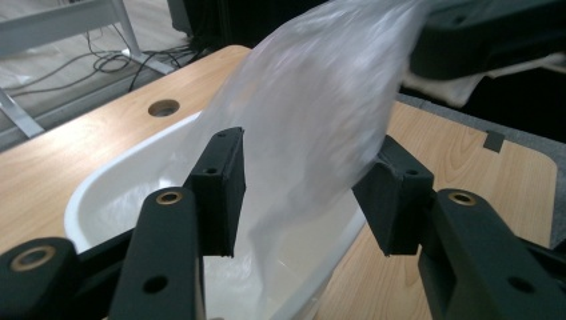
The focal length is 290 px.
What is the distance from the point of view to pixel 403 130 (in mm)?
426

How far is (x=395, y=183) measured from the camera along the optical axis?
0.251 ft

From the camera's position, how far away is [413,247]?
0.082 meters

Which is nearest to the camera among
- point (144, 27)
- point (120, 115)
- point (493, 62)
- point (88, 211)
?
point (493, 62)

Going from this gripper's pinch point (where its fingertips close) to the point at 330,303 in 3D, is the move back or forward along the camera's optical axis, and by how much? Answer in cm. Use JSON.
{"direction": "forward", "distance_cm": 14.7}

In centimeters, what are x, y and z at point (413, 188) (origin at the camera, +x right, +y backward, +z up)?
(3.4, -7.4, -0.7)

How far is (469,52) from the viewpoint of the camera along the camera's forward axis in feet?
0.287

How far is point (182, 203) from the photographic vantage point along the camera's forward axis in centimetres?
7.2

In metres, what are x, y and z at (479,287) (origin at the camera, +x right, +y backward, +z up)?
(0.033, -0.048, -0.021)

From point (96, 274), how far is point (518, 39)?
125mm

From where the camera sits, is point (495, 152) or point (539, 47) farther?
point (495, 152)

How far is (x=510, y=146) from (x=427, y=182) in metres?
0.435

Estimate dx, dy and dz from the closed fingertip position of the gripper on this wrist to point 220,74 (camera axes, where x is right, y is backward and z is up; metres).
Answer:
(-0.121, -0.437, 0.158)

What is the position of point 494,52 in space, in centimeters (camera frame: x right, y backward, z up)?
(6.3, -8.5, 3.2)

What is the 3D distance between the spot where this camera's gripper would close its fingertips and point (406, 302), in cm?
22.3

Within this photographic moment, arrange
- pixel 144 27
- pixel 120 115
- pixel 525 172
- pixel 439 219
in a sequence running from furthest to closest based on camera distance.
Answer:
pixel 144 27 > pixel 120 115 > pixel 525 172 > pixel 439 219

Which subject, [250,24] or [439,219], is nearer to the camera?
[439,219]

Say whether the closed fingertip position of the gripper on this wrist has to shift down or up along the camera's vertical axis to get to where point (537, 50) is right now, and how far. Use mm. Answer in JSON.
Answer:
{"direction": "up", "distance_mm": 27}

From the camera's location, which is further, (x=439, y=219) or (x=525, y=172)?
(x=525, y=172)

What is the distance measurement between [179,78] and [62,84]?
161.0cm

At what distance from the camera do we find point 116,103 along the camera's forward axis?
0.474 meters

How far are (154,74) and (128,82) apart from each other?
15.3 cm

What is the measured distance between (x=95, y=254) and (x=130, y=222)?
0.115m

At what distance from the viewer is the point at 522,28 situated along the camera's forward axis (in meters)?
0.081

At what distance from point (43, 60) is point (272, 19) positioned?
1.559 m

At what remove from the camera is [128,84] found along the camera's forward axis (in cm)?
167.4

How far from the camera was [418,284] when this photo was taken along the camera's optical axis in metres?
0.266
